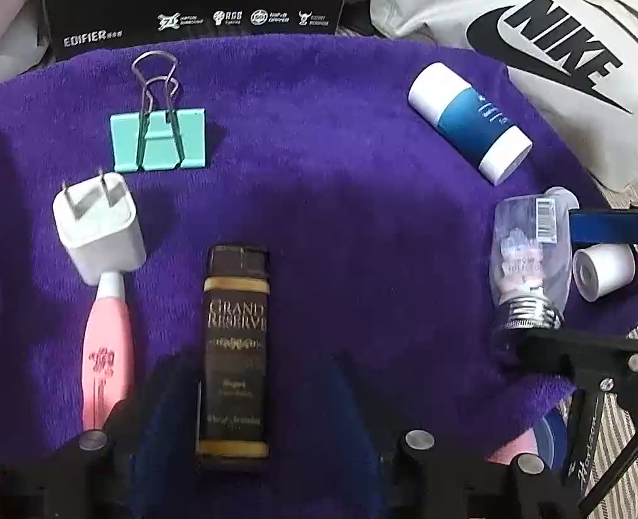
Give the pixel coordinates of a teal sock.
no teal sock visible

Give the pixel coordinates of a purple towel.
column 325, row 207

